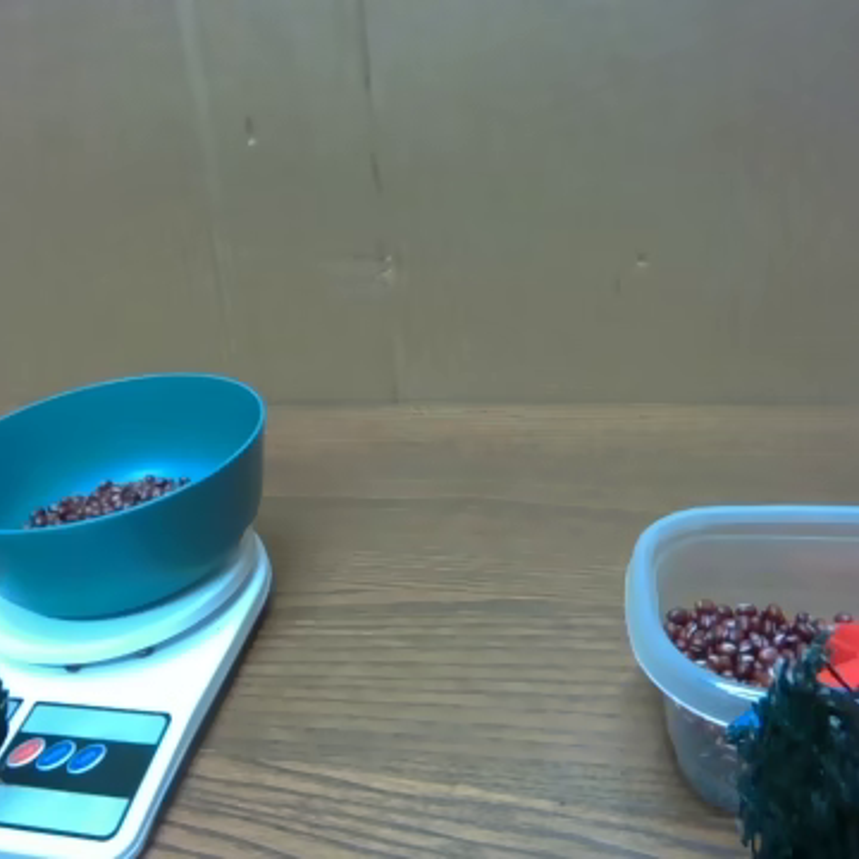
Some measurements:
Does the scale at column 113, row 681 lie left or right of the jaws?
Left, judging by the image.
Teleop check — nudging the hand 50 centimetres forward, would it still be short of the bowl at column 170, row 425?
No.
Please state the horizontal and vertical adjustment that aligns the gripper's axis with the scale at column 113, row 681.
Go 12.2 centimetres left and 17.5 centimetres down.
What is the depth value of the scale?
It's roughly 34.4 centimetres from the lens.
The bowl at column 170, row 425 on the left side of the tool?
Yes.
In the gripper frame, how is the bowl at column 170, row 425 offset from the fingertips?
Move the gripper 13.1 centimetres left, 12.1 centimetres down and 34.9 centimetres forward.
